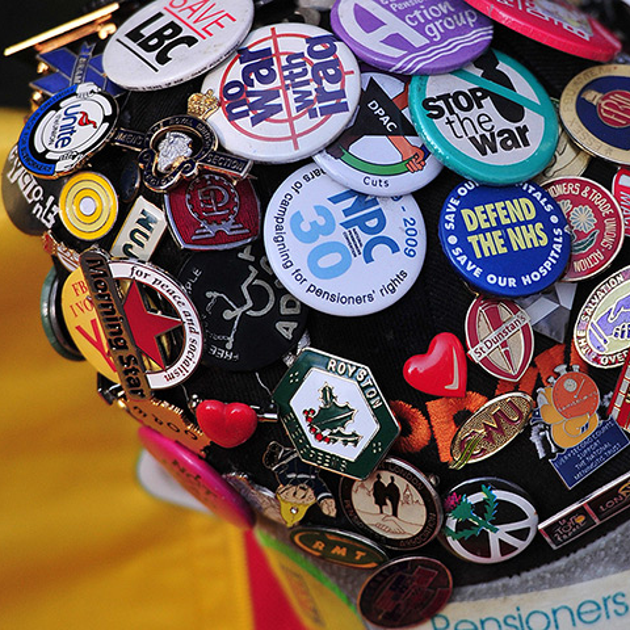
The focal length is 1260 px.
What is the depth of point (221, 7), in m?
0.340
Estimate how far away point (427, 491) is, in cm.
33.2
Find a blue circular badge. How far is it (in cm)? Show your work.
Position in the image: (486, 120)
Endpoints: (410, 89), (555, 147)
Apparent span = sqrt((555 - 410)^2 + (147 - 89)^2) = 156 px
Real span: about 4.1 cm
Depth = focal length * real span / apparent span = 1260 * 4.1 / 156 = 33.1 cm
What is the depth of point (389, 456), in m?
0.330
